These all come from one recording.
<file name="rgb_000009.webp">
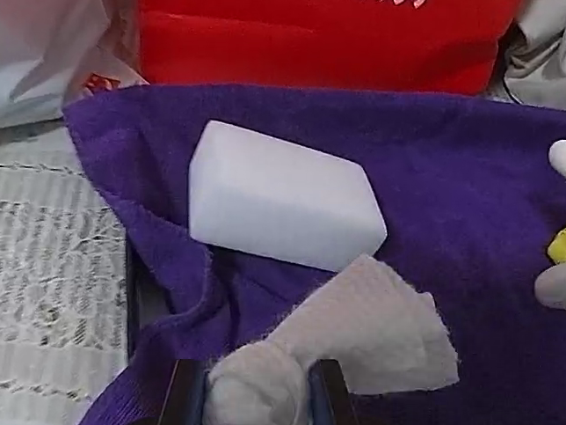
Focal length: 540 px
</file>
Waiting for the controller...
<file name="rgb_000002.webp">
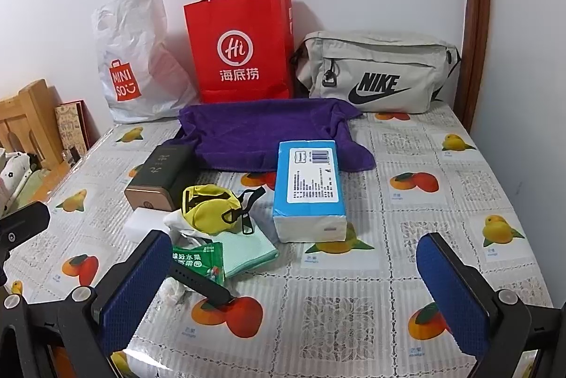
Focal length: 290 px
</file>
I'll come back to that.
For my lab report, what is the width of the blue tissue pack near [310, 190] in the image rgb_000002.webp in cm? 8.7 cm.
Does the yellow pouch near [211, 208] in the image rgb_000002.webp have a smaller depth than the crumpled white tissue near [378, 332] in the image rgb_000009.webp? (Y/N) N.
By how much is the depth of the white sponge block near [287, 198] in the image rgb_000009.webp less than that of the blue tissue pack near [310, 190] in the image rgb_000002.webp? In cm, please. 14.6 cm.
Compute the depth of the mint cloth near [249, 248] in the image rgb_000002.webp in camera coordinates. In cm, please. 32.0 cm.
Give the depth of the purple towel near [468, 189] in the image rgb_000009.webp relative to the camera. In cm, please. 30.0 cm.
